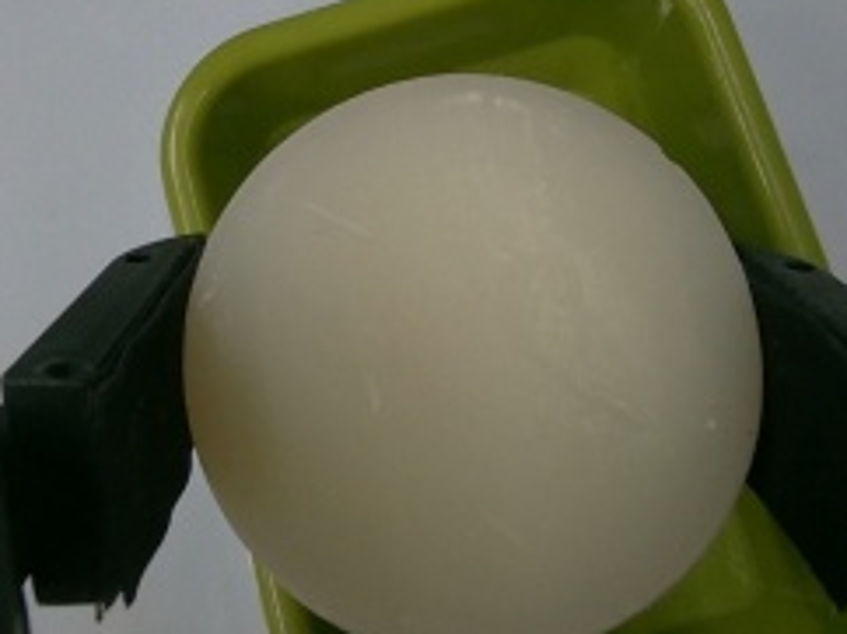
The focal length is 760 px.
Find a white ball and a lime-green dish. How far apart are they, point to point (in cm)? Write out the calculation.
White ball: pixel (477, 373), depth: about 7.5 cm
Lime-green dish: pixel (586, 12), depth: about 12.8 cm
Offset in the image plane: about 5.7 cm
Depth offset = 12.8 - 7.5 = 5.3 cm
Distance = sqrt(offset in the image plane^2 + depth offset^2) = sqrt(5.7^2 + 5.3^2) = 7.8 cm
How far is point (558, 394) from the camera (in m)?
0.074
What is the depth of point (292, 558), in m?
0.080
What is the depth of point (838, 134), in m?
0.145
